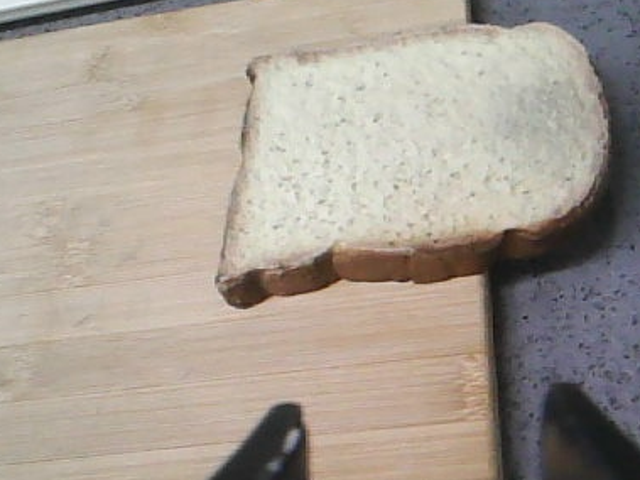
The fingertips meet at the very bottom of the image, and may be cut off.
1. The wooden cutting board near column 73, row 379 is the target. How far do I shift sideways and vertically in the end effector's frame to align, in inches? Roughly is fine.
Shift 5 inches left and 3 inches down.
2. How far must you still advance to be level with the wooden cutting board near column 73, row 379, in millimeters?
Roughly 157 millimeters ahead of the tips.
